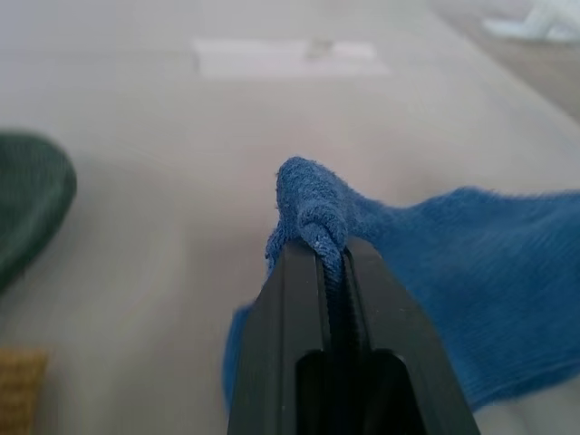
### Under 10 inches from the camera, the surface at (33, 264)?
Yes.

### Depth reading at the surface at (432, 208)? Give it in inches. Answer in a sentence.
The z-distance from the camera to the surface at (432, 208) is 5.8 inches.

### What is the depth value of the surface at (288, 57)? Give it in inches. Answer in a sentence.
Relative to the camera, the surface at (288, 57) sits at a depth of 12.1 inches.

